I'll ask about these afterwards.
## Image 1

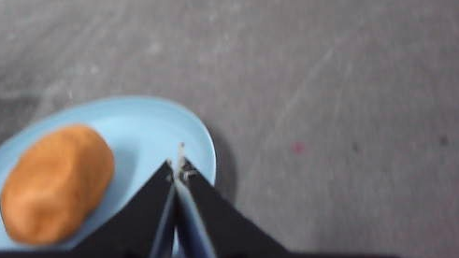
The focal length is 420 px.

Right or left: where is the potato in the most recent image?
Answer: left
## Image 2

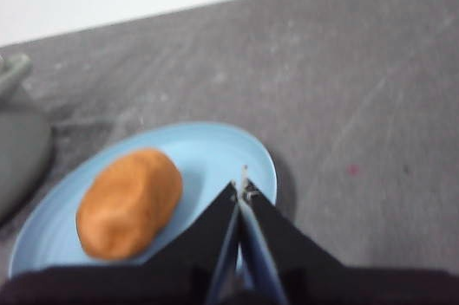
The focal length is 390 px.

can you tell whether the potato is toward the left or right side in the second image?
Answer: left
